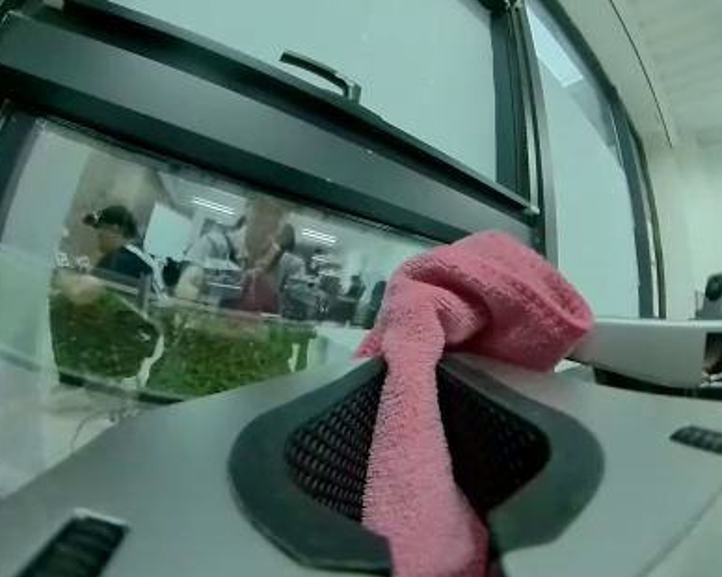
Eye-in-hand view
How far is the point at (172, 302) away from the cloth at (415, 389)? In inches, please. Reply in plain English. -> roughly 14.1 inches
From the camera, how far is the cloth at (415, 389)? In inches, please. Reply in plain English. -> Its depth is about 4.0 inches.
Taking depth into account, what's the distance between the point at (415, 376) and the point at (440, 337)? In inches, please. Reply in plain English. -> Roughly 0.7 inches in a straight line.
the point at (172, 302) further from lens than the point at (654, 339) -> yes
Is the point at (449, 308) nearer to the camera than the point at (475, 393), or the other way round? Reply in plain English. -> The point at (475, 393) is closest.
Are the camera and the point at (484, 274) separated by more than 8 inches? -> no
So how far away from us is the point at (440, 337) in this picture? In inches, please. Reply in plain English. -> Looks like 4.1 inches.
